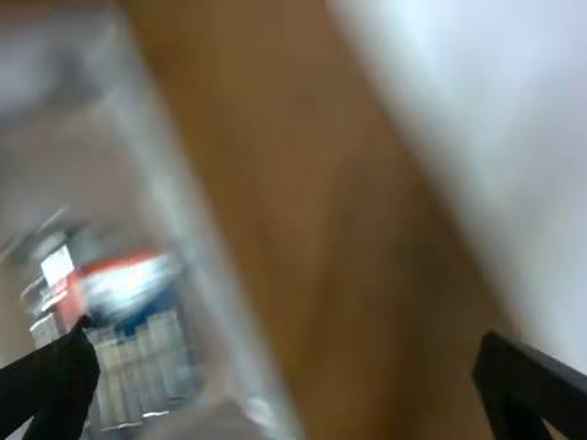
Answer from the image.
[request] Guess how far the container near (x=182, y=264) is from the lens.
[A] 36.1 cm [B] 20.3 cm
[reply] [A]
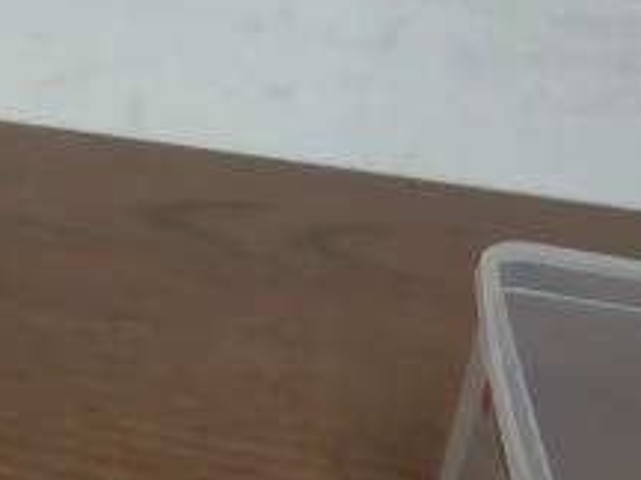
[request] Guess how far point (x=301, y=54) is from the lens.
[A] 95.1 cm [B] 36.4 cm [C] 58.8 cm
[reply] [C]
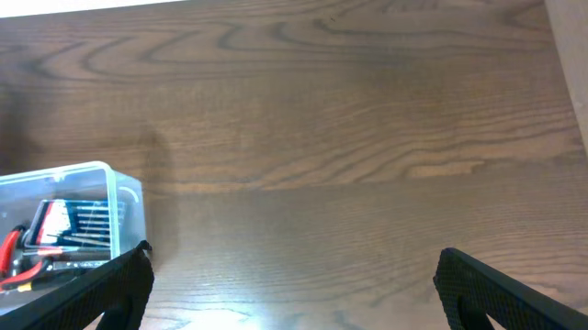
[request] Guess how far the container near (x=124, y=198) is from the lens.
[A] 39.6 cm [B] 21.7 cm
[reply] [A]
